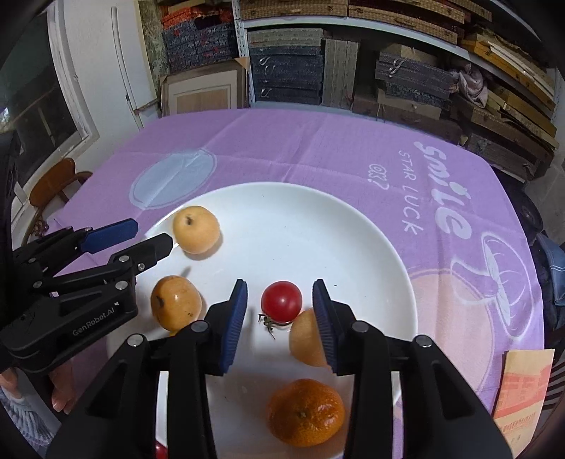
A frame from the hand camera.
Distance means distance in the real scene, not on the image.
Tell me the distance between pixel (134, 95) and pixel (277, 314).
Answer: Taking depth into account, pixel (134, 95) and pixel (277, 314) are 1.526 m apart.
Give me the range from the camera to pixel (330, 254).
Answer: The camera sees pixel (330, 254) at a depth of 0.194 m.
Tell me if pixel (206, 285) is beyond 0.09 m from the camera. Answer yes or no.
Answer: yes
